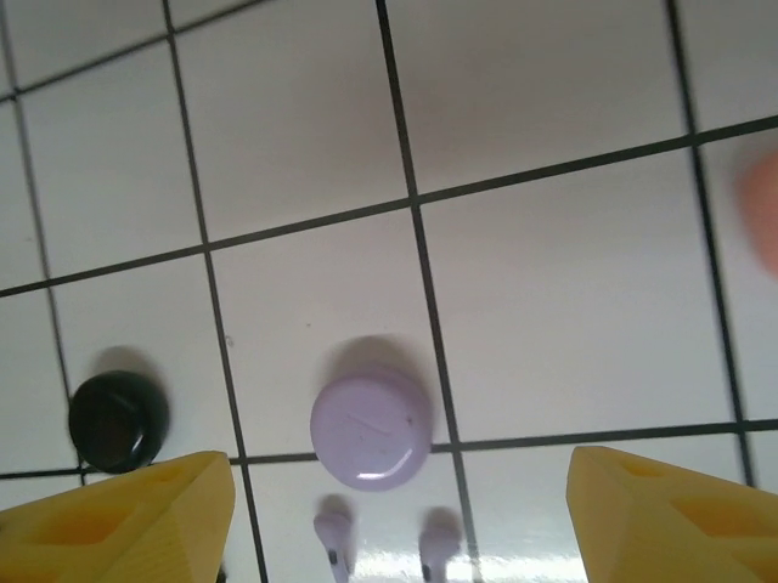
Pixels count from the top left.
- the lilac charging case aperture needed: 4.8cm.
